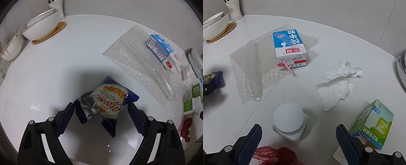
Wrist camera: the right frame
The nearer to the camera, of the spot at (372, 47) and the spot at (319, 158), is the spot at (319, 158).
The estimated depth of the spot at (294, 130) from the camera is 4.5 in.
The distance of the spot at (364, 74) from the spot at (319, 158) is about 8.7 in.
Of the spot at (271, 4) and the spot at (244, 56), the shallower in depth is the spot at (244, 56).
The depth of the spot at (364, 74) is 10.2 in.
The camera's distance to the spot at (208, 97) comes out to 8.2 in.
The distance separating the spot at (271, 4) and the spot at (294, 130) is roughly 21.9 in.
